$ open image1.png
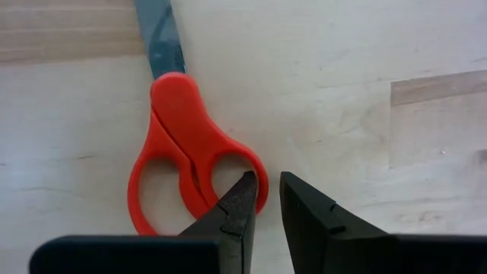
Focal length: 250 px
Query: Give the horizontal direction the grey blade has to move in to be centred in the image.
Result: right
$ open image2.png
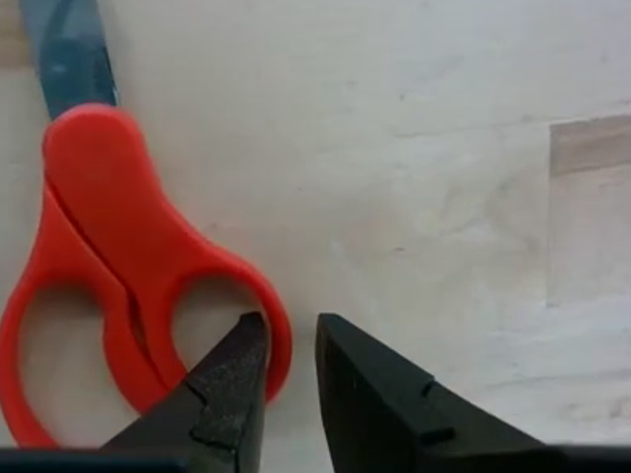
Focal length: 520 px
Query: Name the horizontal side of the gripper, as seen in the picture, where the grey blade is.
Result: left
